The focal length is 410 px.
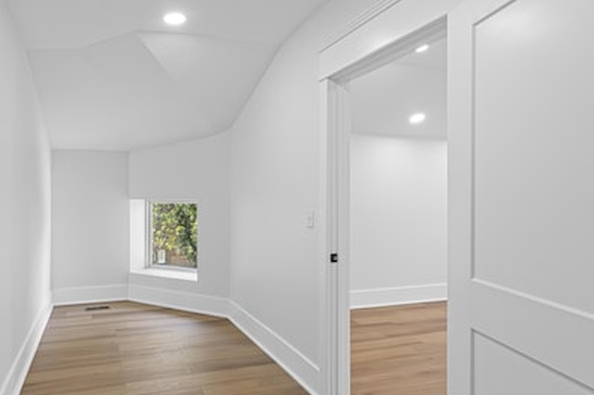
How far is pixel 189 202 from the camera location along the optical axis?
473cm

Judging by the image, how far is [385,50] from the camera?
2089mm

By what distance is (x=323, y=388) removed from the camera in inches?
97.4

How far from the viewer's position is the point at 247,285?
370cm

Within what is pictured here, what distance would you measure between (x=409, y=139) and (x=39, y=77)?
4.04m

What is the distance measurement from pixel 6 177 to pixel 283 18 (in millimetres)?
1925

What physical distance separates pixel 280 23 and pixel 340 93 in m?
0.69

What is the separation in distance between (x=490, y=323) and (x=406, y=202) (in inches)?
153

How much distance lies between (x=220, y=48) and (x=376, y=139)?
8.39 ft

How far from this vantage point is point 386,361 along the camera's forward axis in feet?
10.7

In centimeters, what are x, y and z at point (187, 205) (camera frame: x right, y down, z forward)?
(-134, 10, 484)

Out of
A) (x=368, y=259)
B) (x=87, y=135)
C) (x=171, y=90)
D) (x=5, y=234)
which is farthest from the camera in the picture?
(x=368, y=259)

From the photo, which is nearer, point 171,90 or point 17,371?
point 17,371

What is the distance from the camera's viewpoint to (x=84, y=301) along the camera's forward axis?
4.40 m

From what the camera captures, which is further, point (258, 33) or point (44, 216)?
point (44, 216)

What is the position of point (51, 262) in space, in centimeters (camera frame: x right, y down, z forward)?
(-276, 73, 422)

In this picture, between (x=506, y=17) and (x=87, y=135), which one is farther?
(x=87, y=135)

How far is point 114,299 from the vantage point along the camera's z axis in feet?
15.0

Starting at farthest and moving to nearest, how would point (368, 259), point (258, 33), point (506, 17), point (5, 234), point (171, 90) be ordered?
point (368, 259), point (171, 90), point (258, 33), point (5, 234), point (506, 17)

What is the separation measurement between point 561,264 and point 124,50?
2868mm

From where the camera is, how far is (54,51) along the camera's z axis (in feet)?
9.30

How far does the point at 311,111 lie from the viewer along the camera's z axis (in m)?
2.68

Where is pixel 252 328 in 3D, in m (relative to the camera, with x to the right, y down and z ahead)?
(-0.41, 1.14, 3.54)
